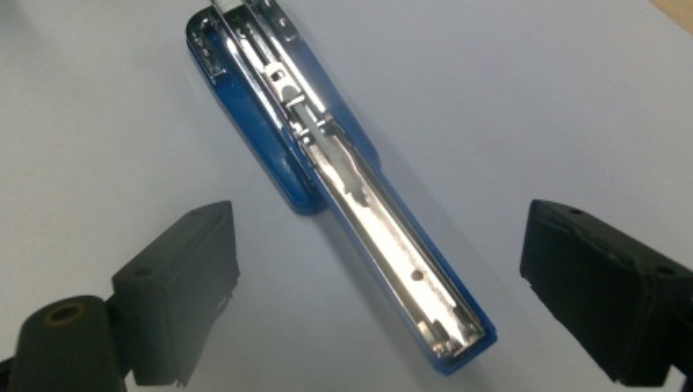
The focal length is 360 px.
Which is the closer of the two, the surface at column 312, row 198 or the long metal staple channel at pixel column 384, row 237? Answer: the long metal staple channel at pixel column 384, row 237
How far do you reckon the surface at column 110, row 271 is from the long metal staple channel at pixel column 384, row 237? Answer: 12.9 cm
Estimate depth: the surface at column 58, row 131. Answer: 19.0 cm
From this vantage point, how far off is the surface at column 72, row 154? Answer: 18.5 cm
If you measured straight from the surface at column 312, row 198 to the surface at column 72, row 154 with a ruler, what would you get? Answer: 13.2 cm
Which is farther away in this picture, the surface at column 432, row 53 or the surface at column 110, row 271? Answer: the surface at column 432, row 53
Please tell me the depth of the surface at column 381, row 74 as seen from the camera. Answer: 19.7 cm
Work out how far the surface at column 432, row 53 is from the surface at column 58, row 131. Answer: 21.0 cm
